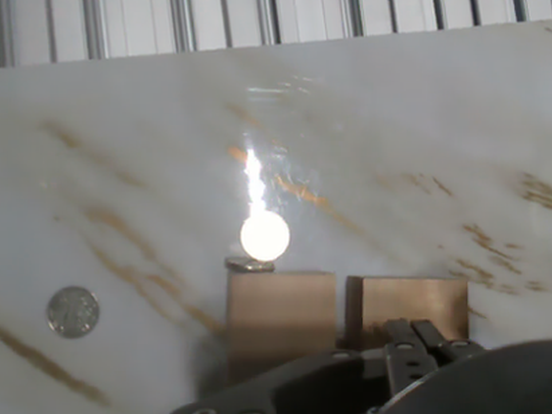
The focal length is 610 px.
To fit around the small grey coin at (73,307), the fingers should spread 24 mm.
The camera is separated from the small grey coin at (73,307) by 301 mm.
